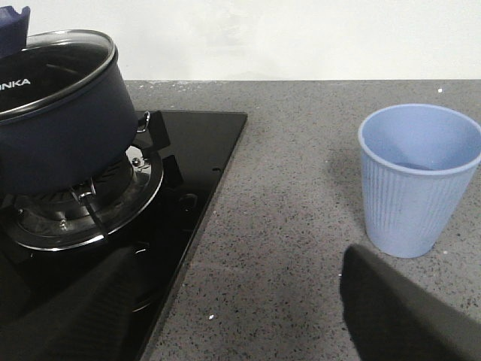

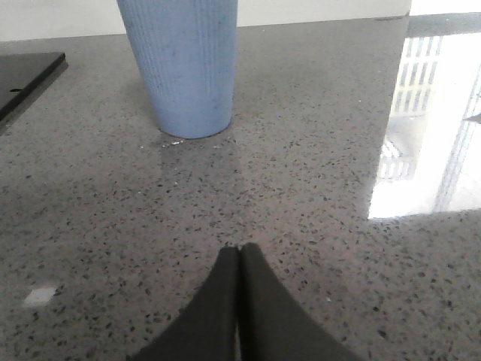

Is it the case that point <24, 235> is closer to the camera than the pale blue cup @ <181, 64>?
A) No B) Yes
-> B) Yes
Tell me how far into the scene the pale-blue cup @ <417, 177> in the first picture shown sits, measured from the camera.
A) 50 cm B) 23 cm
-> B) 23 cm
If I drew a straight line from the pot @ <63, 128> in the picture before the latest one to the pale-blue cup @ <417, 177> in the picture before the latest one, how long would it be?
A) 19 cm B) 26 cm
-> B) 26 cm
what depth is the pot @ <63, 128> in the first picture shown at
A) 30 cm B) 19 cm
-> A) 30 cm
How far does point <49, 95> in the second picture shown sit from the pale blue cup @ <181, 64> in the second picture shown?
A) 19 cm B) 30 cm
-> A) 19 cm
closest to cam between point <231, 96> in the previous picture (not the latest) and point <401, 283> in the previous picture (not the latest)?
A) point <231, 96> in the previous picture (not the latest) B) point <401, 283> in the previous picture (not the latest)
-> B) point <401, 283> in the previous picture (not the latest)
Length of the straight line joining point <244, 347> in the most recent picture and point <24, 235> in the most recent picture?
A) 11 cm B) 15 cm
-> B) 15 cm
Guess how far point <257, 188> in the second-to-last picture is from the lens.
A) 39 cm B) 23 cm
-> A) 39 cm
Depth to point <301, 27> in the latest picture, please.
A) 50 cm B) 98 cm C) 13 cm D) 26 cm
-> A) 50 cm
